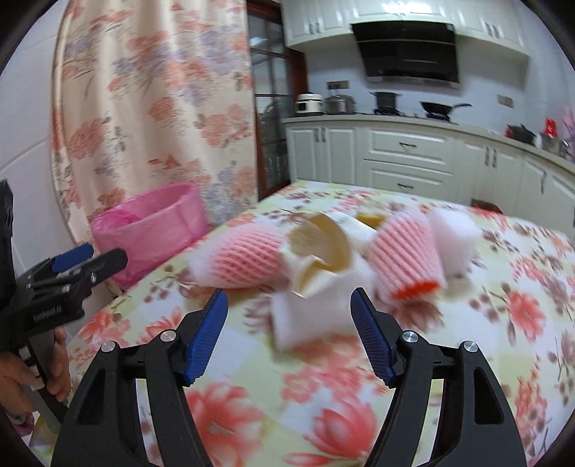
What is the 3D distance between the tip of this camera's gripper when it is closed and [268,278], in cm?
11.7

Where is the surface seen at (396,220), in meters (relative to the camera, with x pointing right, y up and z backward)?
(0.107, 0.018, -0.204)

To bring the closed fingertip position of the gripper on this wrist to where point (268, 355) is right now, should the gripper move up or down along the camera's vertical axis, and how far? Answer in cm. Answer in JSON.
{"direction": "down", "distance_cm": 6.5}

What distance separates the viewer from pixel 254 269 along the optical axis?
0.760ft

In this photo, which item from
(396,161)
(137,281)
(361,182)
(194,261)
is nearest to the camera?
(194,261)

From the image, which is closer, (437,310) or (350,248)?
(350,248)

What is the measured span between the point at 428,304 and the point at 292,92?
2493 mm

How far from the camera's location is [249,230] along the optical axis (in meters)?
0.257

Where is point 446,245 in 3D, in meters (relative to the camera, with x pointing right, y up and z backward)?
(0.169, -0.008, -0.195)

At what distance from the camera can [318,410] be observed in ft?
0.407

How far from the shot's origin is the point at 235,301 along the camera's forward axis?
23.3 cm

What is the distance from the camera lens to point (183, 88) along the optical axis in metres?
0.471

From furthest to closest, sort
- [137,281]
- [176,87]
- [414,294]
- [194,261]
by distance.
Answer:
[176,87] > [137,281] > [194,261] > [414,294]

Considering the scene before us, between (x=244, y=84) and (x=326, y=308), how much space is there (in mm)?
783

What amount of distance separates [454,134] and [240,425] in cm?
175.1

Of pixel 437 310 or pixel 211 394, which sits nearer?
pixel 211 394

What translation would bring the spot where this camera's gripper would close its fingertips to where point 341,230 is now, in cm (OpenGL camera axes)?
(3.8, 4.2, -3.4)

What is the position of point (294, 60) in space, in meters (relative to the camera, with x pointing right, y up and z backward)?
(0.057, 1.942, -1.867)

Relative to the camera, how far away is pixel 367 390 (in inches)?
5.15

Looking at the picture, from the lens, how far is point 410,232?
193 millimetres

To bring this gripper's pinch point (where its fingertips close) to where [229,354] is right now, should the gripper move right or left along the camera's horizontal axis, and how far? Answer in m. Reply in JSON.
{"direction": "left", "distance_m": 0.055}

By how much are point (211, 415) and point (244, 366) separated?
0.053 meters

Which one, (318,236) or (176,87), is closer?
(318,236)

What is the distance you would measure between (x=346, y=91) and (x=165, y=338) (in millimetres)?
2450

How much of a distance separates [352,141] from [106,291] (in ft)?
5.899

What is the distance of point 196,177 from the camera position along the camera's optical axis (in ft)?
1.894

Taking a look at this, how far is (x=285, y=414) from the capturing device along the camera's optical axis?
0.124m
